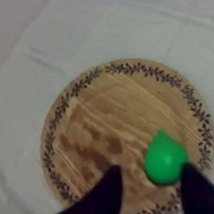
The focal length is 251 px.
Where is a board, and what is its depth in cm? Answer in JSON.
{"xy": [97, 122], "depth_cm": 47.6}
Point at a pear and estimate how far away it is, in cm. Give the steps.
Pixel: (165, 161)
Endpoints: (156, 184), (174, 139)
Apparent span = √((174 - 156)² + (184 - 139)²) = 48 px
Actual span ≈ 8.2 cm
Distance = focal length × actual span / apparent span = 251 × 8.2 / 48 = 42.9 cm
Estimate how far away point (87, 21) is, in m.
0.59
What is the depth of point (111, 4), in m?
0.58
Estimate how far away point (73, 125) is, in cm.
48.4
